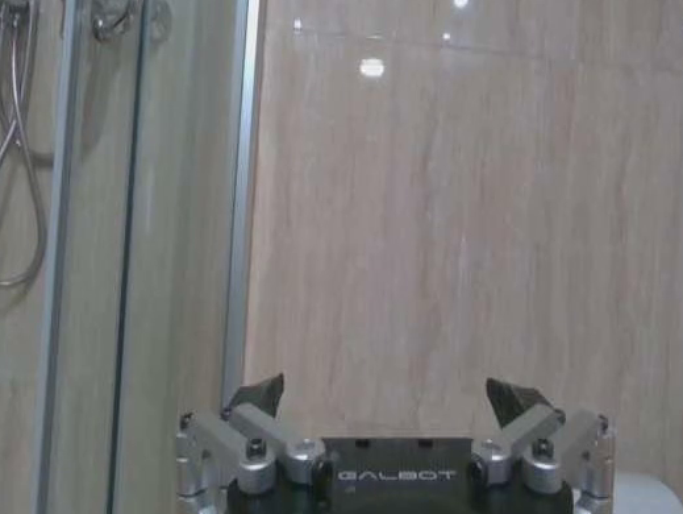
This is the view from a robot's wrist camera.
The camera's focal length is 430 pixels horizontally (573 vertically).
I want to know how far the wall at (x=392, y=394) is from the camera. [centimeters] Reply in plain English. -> Roughly 83.9 cm from the viewpoint.
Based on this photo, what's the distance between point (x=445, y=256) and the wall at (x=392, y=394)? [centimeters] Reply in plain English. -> Around 23.3 cm.
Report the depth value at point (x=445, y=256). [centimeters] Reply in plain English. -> Estimated at 85.5 cm.
